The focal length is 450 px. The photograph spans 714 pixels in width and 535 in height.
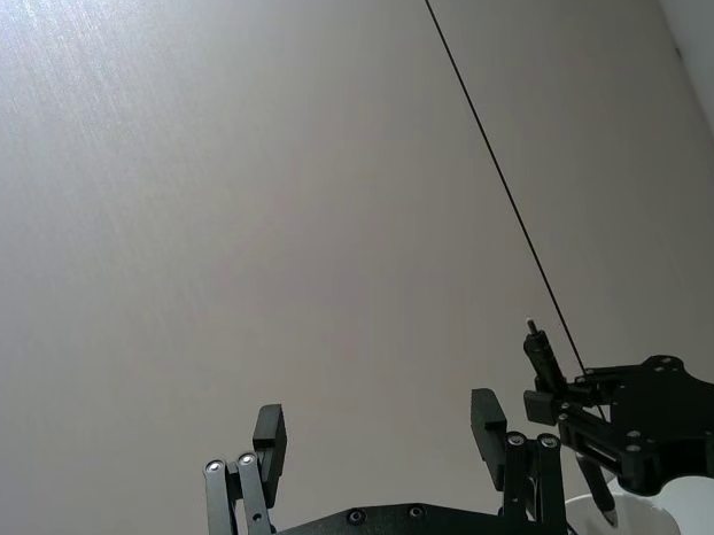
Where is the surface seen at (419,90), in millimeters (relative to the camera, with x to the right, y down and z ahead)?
(72, -203, 514)

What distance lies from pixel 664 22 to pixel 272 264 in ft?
2.473

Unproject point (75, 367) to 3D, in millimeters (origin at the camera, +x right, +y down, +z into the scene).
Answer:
(-219, 78, 351)

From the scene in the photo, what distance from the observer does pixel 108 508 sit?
0.344 m

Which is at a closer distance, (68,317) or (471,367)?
(68,317)

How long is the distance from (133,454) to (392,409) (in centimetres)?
22.6

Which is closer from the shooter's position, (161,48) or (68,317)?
(68,317)

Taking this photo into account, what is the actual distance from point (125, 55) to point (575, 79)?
55.6 cm

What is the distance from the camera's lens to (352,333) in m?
0.438

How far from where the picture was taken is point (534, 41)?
59.8cm

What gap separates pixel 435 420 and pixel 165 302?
0.279 metres

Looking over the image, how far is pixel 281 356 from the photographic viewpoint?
1.345ft

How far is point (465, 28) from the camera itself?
55.7 cm

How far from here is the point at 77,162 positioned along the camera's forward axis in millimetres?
375

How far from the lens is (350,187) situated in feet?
1.514

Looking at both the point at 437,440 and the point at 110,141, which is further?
the point at 437,440

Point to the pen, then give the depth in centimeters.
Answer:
[546,358], 27.9 centimeters

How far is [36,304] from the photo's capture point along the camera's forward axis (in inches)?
13.70
